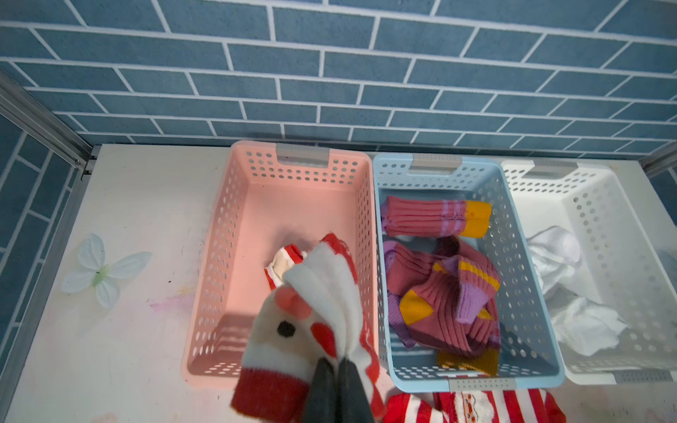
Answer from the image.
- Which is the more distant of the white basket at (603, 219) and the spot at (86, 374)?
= white basket at (603, 219)
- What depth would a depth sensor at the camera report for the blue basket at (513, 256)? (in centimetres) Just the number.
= 34.1
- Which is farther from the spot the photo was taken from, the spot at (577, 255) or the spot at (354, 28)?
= spot at (577, 255)
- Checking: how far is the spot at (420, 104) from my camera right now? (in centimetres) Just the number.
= 39.2
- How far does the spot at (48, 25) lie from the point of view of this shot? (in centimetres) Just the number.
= 27.6
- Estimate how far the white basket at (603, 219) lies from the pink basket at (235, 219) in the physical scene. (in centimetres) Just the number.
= 59.7
